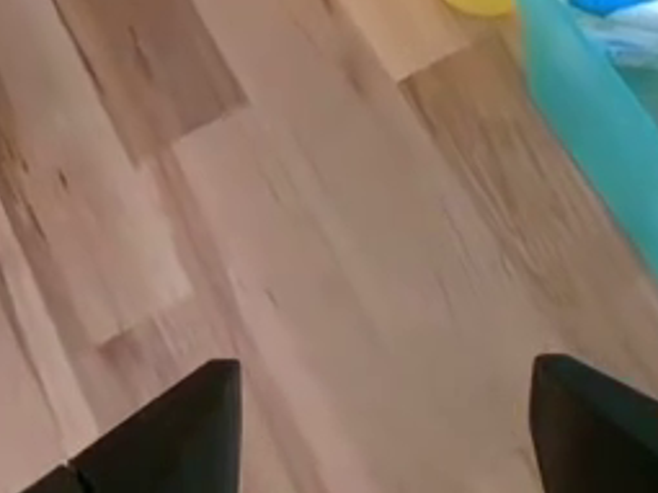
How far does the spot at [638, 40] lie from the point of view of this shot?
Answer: ~0.232 m
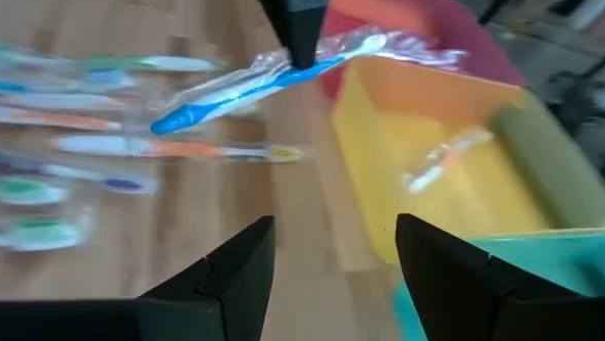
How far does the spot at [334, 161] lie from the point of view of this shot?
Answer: ~0.308 m
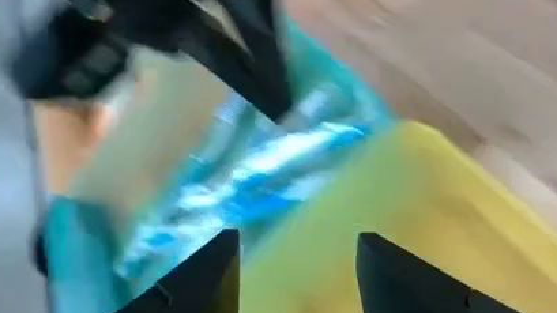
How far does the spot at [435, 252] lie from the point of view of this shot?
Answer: ~0.232 m
